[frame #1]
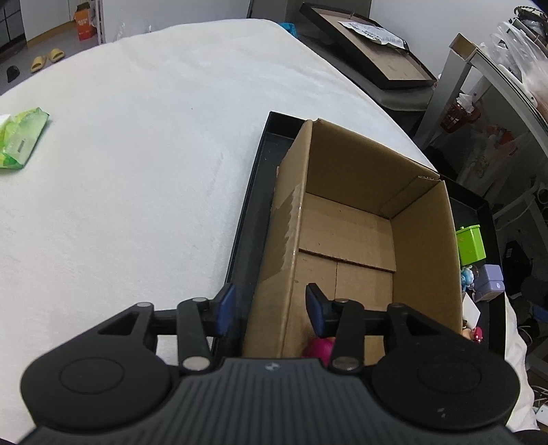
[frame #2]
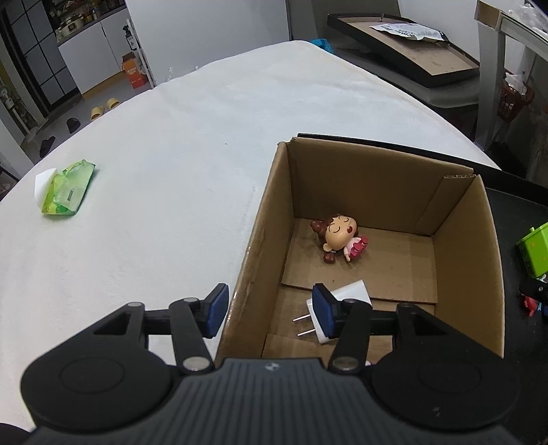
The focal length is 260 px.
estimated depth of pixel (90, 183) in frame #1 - 223mm
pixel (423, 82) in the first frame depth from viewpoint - 565mm
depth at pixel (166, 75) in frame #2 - 1157mm
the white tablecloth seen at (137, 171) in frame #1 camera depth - 241mm
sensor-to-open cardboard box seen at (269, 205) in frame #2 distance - 146mm
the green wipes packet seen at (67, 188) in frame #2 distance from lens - 288mm
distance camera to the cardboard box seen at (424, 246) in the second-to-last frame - 204mm
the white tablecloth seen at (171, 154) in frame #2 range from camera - 331mm
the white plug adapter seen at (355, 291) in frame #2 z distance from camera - 170mm
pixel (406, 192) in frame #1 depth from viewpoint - 221mm
